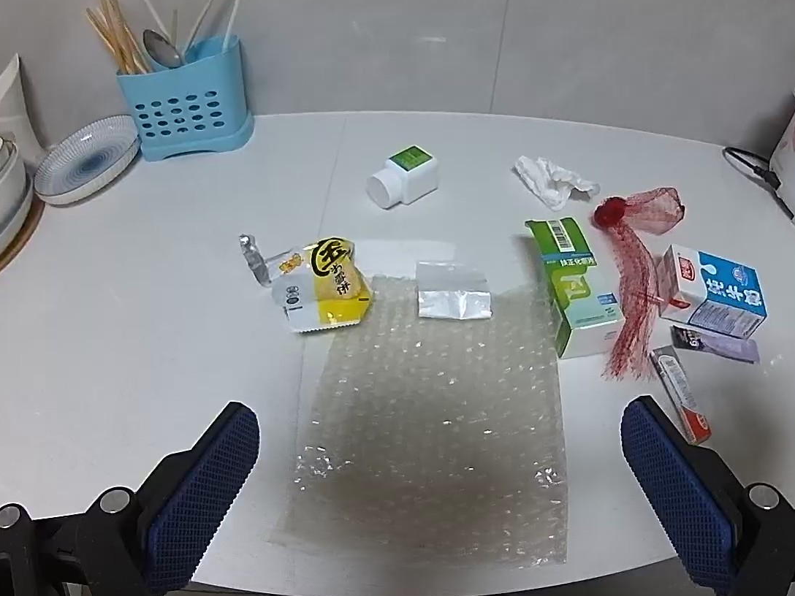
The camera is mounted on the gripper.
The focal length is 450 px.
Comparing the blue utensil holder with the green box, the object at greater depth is the blue utensil holder.
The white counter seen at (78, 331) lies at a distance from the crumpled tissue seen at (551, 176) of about 52.9 cm.
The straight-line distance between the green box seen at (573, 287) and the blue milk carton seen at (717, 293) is 15.6 cm.
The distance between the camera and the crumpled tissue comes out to 48.7 cm.
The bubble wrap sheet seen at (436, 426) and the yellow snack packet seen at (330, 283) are 14.2 cm apart.
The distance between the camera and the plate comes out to 48.5 cm.
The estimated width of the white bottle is 5.2 cm.
